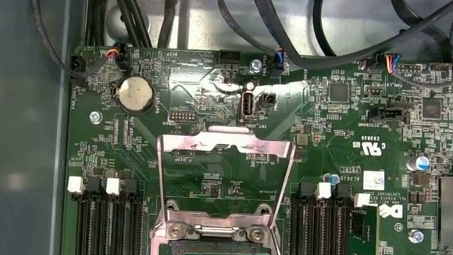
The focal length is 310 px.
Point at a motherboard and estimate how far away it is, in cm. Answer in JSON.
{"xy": [368, 139], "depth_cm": 18.7}
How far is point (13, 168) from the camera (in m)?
0.137
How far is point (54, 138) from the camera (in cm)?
17.3
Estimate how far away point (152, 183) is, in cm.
18.3
